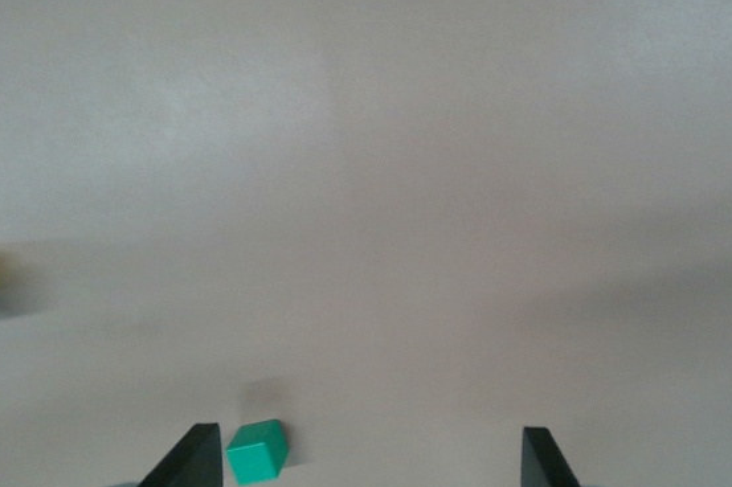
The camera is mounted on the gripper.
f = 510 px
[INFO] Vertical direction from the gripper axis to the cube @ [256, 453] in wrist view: down
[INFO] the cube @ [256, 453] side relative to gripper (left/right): left
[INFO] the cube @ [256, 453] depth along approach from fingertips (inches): 15
